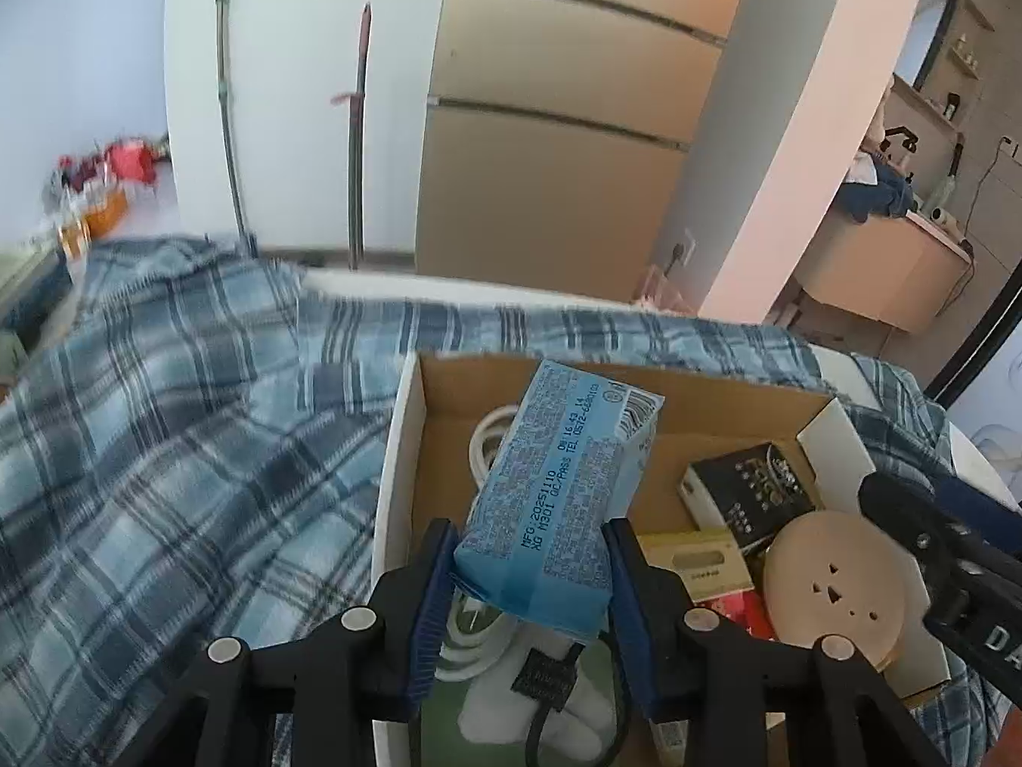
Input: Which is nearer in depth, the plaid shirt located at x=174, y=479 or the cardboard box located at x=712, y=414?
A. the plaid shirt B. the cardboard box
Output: A
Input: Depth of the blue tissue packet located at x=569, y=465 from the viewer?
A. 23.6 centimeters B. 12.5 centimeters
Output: B
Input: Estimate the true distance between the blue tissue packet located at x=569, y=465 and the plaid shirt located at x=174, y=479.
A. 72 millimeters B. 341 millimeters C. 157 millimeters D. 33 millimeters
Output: C
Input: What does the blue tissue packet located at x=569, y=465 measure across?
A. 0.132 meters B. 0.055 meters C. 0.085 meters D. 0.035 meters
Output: D
